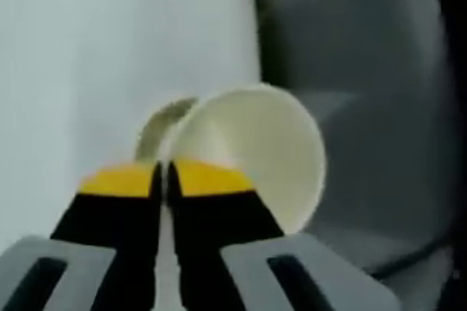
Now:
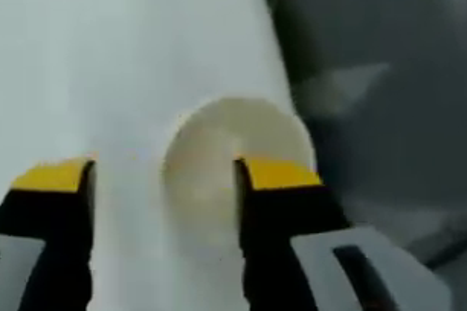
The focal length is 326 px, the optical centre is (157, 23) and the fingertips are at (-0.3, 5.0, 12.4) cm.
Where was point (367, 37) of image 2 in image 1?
[340, 67]
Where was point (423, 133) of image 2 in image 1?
[376, 164]
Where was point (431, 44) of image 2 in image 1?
[396, 87]
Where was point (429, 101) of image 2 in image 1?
[386, 136]
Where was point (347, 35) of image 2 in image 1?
[324, 62]
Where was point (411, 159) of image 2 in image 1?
[361, 184]
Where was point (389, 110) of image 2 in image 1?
[349, 136]
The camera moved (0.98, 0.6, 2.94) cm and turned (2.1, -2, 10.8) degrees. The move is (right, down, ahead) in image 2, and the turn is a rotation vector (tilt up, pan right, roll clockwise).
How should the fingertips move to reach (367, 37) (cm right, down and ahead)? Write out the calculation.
Match in image 1: (340, 67)
Lens distortion: too large to triangulate
Depth by eye: about 22.1 cm
Right of the camera: about 16.7 cm
Down from the camera: about 1.1 cm
From the fingertips = (right, down, depth) - fingertips = (16.7, 1.1, 22.1) - (-0.3, 5.0, 12.4) = (17.0, -3.9, 9.7) cm
Would the fingertips close on that exact spot? no
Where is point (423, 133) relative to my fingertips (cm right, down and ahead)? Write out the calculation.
Match in image 1: (376, 164)
Lens distortion: too large to triangulate
Depth by eye: about 17.6 cm
Right of the camera: about 20.4 cm
Down from the camera: about 8.5 cm
From the fingertips = (right, down, depth) - fingertips = (20.4, 8.5, 17.6) - (-0.3, 5.0, 12.4) = (20.7, 3.5, 5.2) cm
Would the fingertips close on that exact spot? no
